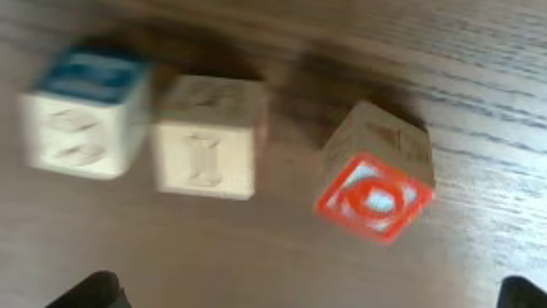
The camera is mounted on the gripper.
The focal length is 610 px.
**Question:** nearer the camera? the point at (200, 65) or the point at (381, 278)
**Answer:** The point at (200, 65)

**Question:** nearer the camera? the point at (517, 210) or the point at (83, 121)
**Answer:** The point at (83, 121)

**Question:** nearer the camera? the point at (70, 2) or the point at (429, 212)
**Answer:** The point at (70, 2)

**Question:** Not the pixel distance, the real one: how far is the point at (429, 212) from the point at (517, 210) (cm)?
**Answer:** 3.2 cm

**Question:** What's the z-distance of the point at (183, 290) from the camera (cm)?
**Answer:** 28.4 cm

